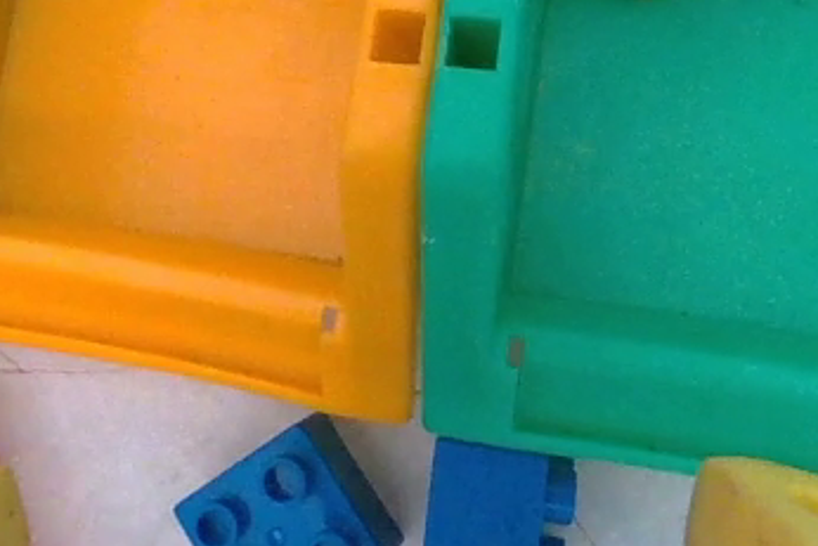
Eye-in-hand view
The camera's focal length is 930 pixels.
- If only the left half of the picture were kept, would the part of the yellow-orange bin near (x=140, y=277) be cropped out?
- no
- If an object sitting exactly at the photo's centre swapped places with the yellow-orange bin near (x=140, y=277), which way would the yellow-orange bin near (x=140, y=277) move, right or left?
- right
